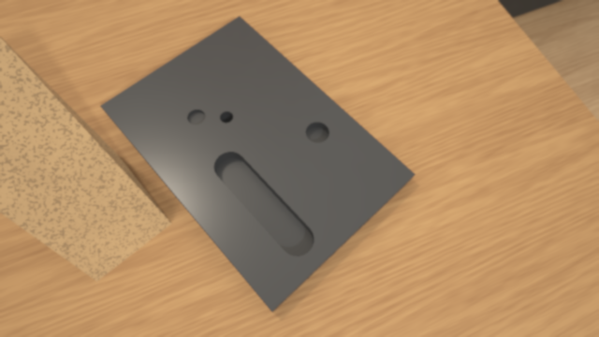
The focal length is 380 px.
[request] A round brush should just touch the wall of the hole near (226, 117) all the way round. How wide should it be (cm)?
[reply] 1.0cm
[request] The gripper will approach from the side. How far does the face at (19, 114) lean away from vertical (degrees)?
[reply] 29 deg
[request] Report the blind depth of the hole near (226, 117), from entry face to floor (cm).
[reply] 1.0cm
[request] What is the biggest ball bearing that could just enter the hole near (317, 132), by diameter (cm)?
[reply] 1.7cm
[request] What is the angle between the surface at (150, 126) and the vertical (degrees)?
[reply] 90 deg
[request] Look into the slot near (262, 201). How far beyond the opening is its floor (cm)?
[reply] 1.0cm
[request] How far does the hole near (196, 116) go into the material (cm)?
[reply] 0.4cm
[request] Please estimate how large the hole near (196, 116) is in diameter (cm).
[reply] 1.3cm
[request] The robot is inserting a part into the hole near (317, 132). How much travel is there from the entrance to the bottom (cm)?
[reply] 0.8cm
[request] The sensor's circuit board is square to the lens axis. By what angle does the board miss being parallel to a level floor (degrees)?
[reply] 23 deg
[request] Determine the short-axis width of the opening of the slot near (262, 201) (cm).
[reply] 2.2cm
